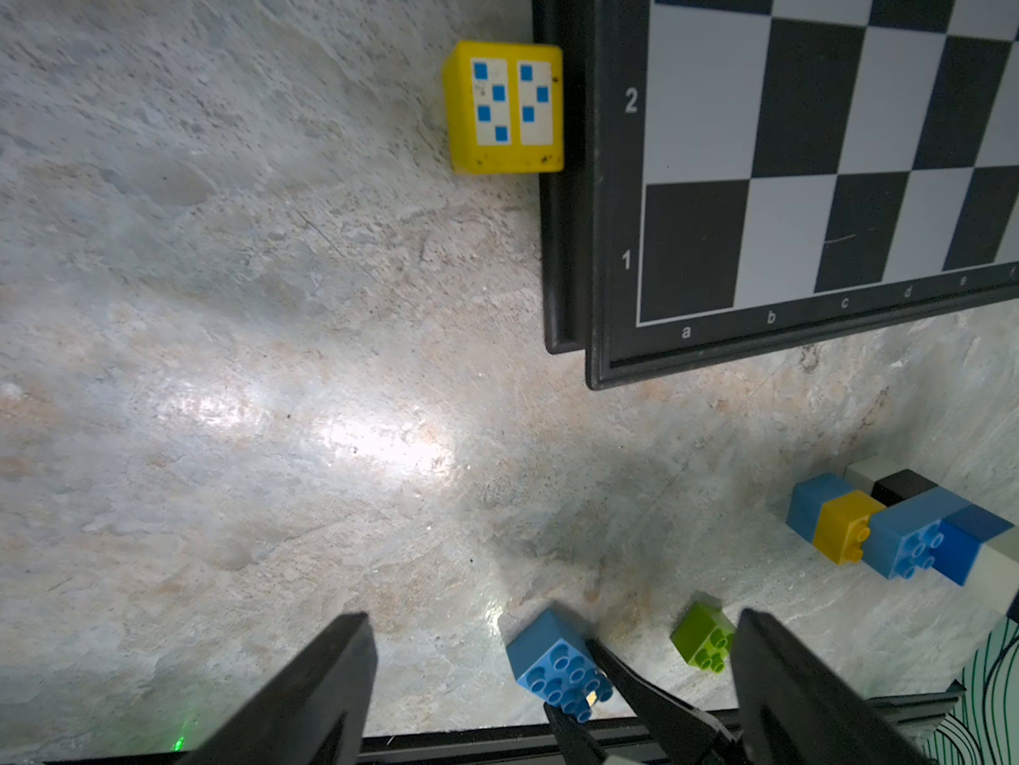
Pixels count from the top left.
Need to know how long the printed yellow brick at pixel (840, 535) is before moving on. [centimeters] Just the number. 4.4
In this picture, how far from the camera is the printed yellow brick at pixel (840, 535), in centimeters? Just the number. 25.8
What is the distance between the lime-green square brick at pixel (705, 633) and the printed yellow brick at pixel (840, 535), measured point to point, in centimeters? Just the number. 10.0
